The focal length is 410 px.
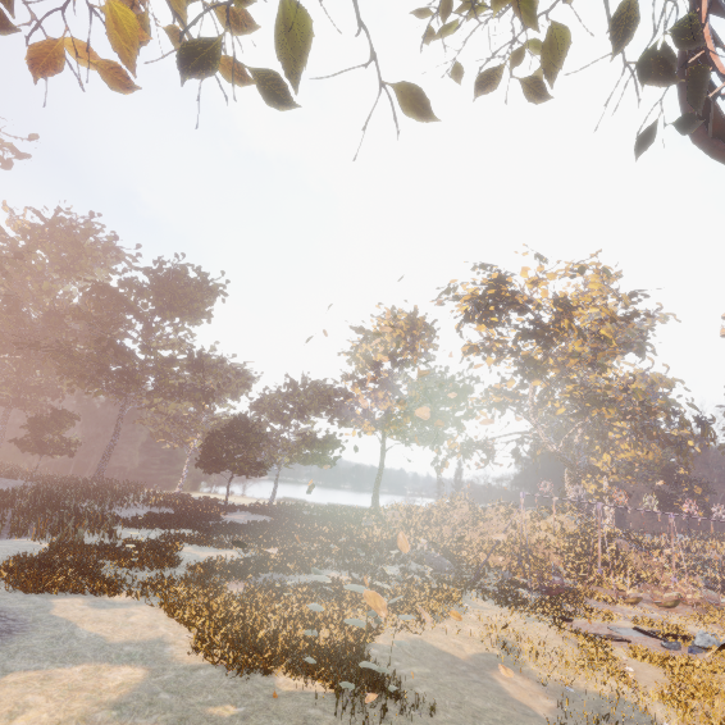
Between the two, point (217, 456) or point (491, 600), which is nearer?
point (491, 600)

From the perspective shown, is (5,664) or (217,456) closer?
(5,664)

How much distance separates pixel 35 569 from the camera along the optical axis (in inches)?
536

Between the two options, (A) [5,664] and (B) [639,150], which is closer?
(B) [639,150]

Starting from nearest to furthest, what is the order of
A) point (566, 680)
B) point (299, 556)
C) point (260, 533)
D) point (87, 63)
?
point (87, 63), point (566, 680), point (299, 556), point (260, 533)

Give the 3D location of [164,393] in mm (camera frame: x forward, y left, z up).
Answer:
(44439, 21094, -3479)

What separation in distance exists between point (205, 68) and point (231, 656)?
1127 centimetres

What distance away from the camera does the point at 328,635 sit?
11859mm

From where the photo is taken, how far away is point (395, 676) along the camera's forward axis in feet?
32.7

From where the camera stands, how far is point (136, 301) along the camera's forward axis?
47.0m

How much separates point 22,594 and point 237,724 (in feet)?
30.0

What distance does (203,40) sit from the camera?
4106 mm

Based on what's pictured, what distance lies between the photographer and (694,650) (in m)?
17.9

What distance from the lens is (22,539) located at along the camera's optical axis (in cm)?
1944

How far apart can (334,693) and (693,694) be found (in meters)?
12.2

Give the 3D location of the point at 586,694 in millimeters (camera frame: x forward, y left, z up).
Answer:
(11274, -6405, -9540)

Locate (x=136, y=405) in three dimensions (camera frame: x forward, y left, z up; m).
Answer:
(51.30, 27.78, -5.43)

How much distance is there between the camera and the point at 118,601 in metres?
12.7

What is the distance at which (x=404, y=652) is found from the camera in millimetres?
11560

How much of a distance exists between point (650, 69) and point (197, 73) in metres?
6.05

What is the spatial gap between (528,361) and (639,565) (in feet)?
66.5

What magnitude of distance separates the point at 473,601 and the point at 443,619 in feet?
12.6

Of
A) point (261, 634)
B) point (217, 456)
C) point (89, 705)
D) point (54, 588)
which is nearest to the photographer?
point (89, 705)
